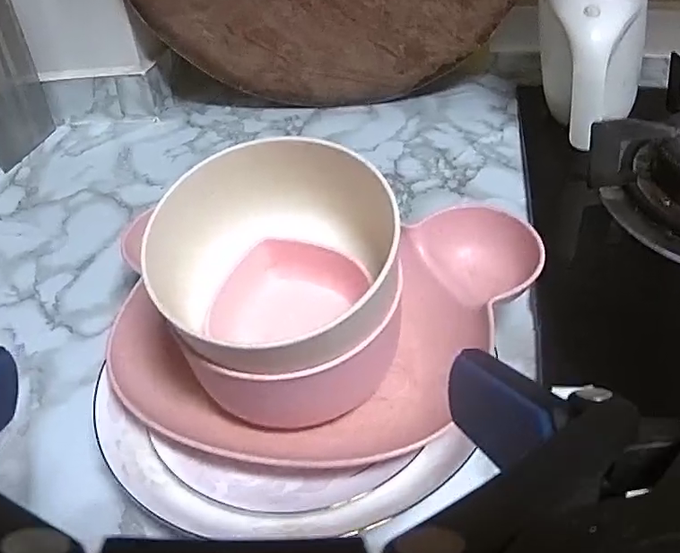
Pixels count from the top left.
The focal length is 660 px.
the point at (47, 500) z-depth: 0.318 m
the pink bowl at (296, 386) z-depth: 0.281 m
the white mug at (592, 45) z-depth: 0.445 m
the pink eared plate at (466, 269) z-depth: 0.373 m
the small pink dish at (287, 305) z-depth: 0.315 m
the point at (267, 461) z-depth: 0.292 m
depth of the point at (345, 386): 0.296 m
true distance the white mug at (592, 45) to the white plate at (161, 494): 0.407 m
